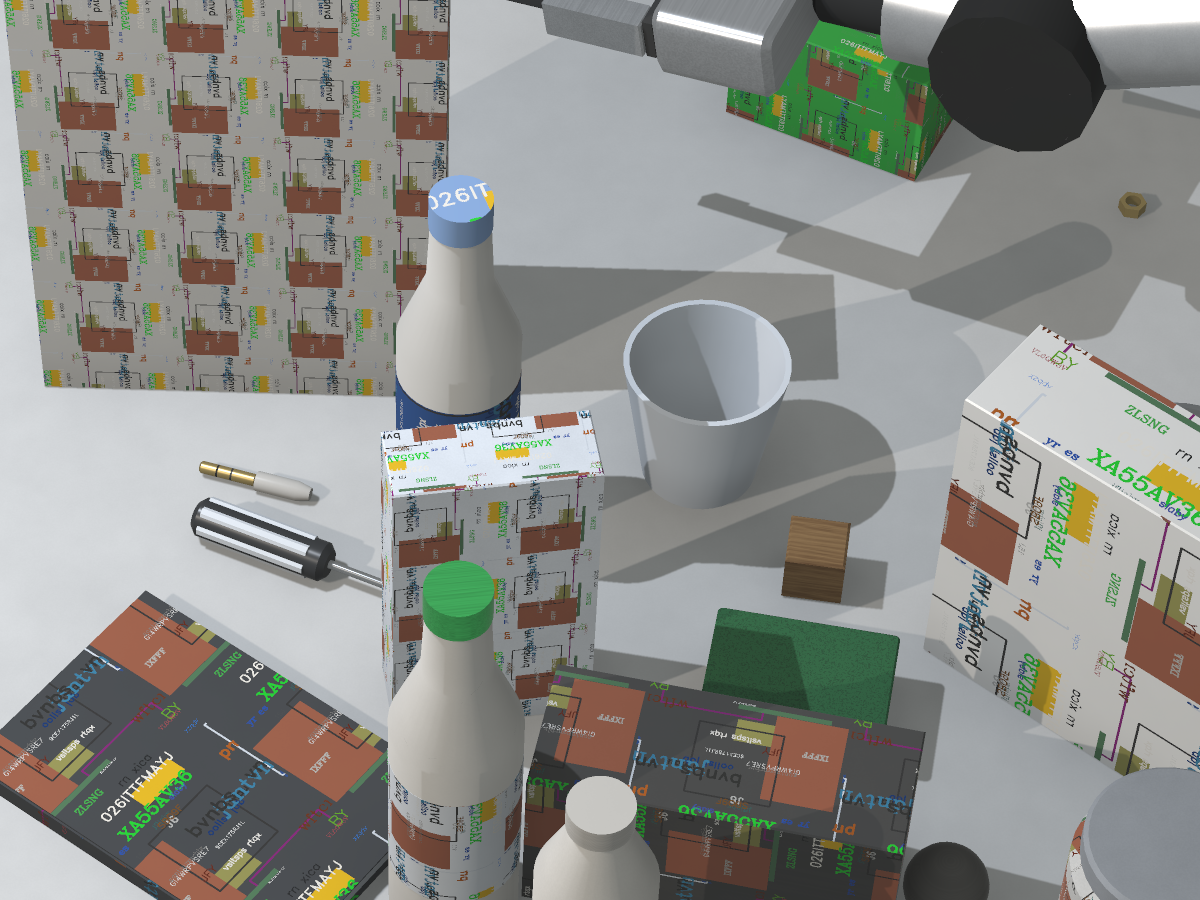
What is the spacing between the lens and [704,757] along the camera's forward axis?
176.0cm

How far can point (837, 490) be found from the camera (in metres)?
1.98

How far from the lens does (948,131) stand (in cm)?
215.2

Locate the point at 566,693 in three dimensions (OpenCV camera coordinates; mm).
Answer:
(-15, 111, 1780)

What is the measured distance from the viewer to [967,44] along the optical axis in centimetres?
184.1

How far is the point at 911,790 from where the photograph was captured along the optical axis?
68.99 inches

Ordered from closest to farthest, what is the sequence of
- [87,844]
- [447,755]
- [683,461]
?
[447,755]
[87,844]
[683,461]

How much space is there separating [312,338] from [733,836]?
0.38 metres

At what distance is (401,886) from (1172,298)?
0.57m

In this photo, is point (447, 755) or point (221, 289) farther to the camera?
point (221, 289)

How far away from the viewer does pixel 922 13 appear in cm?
186.5

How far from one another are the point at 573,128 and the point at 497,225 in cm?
8.5

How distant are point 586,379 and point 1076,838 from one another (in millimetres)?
438

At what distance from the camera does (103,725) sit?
185.7 cm

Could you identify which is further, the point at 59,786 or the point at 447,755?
the point at 59,786

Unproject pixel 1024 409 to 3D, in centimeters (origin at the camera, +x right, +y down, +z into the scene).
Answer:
(19.2, -1.8, 177.4)

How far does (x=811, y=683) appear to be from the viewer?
6.109 feet
